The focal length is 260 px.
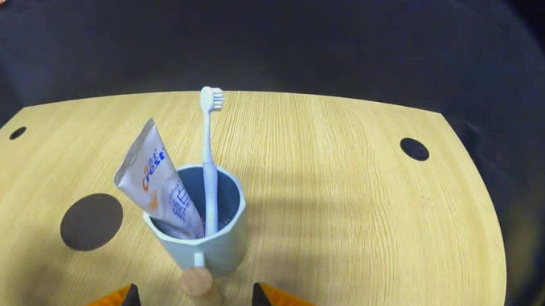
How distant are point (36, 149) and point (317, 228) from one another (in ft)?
1.76

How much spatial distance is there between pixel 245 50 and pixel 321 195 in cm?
27.6

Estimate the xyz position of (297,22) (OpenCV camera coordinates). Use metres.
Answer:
(0.055, -0.219, 0.340)

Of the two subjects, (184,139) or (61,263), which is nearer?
(61,263)

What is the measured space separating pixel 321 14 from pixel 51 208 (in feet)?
1.70

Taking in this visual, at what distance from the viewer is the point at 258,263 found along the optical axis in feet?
0.79

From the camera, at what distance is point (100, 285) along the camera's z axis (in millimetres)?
197

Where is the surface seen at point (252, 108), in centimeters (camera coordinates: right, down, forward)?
(-3.2, -8.7, 43.7)

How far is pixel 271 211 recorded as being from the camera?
28.9 centimetres

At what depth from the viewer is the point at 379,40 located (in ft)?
1.13

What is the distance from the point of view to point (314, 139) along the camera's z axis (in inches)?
15.11

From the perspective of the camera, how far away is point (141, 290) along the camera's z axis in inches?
7.97

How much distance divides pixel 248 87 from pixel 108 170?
0.955ft

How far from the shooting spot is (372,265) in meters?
0.24

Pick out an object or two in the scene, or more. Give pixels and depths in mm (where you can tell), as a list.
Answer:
- toothbrush (209,158)
- wooden desktop (355,222): 284 mm
- toothpaste (157,181): 140 mm
- pale blue cup (212,238): 156 mm
- dark round coaster (92,222): 257 mm

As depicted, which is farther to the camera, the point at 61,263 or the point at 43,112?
the point at 43,112

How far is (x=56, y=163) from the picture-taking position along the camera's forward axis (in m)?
0.33

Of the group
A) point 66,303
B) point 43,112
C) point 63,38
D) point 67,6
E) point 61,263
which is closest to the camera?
point 66,303
